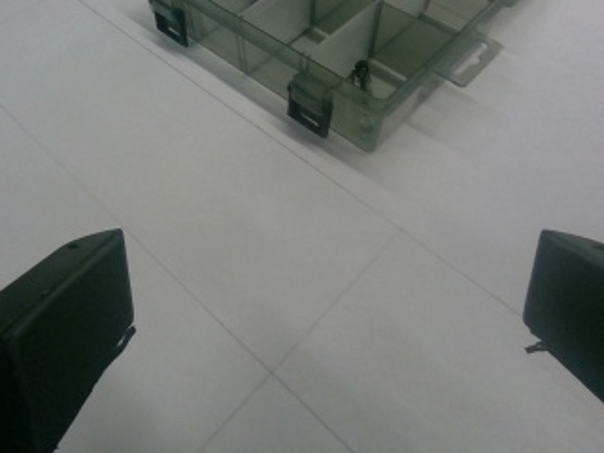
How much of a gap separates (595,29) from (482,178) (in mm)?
161

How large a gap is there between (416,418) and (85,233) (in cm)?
17.6

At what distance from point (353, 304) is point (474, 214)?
0.080 meters

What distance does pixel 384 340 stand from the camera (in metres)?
0.181

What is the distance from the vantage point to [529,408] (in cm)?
16.9

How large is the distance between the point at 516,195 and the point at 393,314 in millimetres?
95

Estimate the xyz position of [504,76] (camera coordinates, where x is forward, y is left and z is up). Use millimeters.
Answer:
(259, -127, 94)

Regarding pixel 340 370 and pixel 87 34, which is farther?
pixel 87 34

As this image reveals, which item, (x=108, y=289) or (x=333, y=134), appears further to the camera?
(x=333, y=134)

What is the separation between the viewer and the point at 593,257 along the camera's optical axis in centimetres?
7.8

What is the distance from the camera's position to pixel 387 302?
18.9 centimetres

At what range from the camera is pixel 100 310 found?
0.077 meters

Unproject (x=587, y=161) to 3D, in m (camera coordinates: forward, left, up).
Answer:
(0.230, -0.157, 0.036)

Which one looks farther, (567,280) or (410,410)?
(410,410)

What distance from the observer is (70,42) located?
270mm

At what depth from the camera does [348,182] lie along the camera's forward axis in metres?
0.220

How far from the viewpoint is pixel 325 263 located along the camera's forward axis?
0.198 m

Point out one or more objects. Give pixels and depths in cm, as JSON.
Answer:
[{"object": "box", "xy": [333, 48], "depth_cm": 21.8}]
